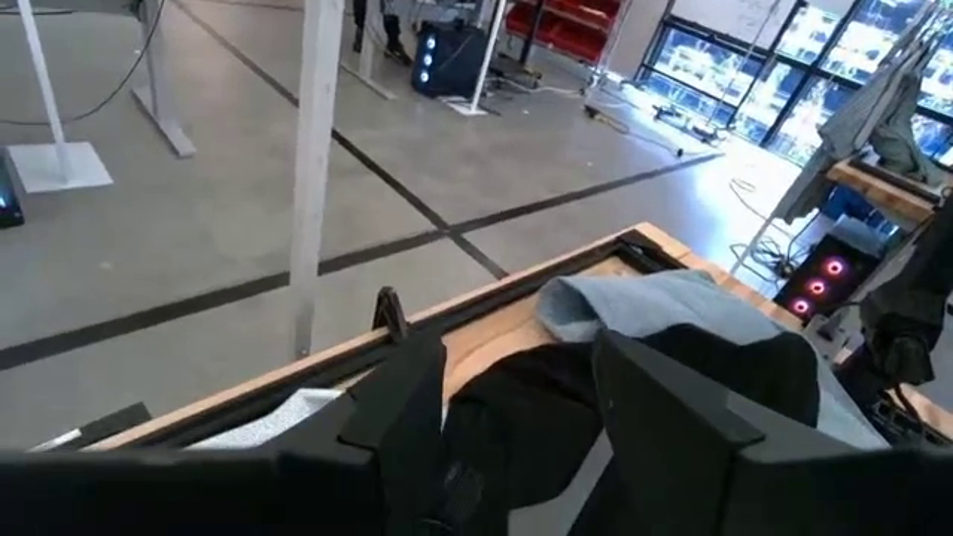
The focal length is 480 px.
<question>how far is the black garment at pixel <524, 419> away from the gripper tips
Reply in plain English.</question>
<answer>Approximately 387 millimetres.</answer>
